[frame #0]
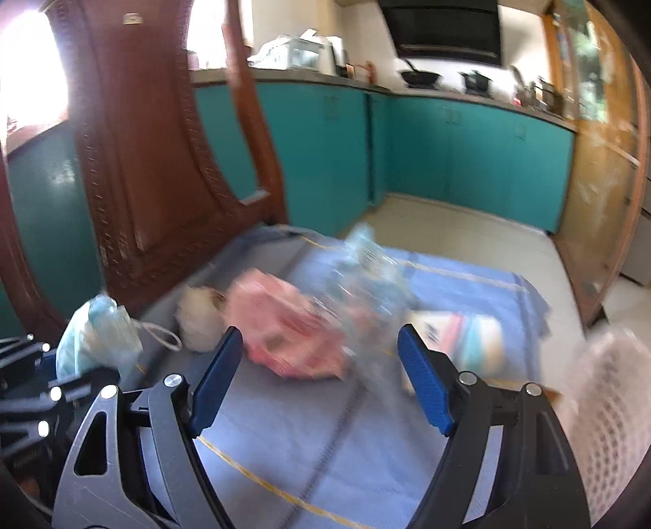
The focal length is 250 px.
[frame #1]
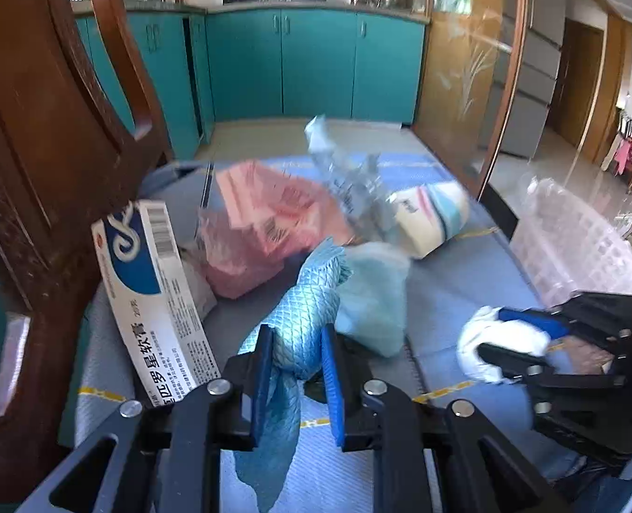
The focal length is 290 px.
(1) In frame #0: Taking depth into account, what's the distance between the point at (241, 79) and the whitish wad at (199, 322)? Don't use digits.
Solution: Thirty-four centimetres.
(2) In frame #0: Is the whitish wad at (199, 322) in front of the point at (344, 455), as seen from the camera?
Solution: No.
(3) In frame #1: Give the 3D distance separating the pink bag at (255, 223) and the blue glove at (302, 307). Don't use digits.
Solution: Eight centimetres.
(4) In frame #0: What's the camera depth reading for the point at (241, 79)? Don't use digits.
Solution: Twenty-nine centimetres.
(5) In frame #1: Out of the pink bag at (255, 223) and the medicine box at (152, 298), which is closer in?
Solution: The medicine box.
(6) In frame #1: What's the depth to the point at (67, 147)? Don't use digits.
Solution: Fourteen centimetres.
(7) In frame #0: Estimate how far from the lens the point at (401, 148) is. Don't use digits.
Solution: One hundred fifty centimetres.
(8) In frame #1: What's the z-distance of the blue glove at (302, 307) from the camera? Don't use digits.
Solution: Thirteen centimetres.
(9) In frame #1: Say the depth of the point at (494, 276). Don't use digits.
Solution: Twenty-five centimetres.
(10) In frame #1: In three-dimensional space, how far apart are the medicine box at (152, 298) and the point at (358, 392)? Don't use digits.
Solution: Twelve centimetres.
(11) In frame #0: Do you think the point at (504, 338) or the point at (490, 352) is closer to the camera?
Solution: The point at (490, 352).
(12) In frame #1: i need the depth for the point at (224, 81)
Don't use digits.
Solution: One hundred forty centimetres.
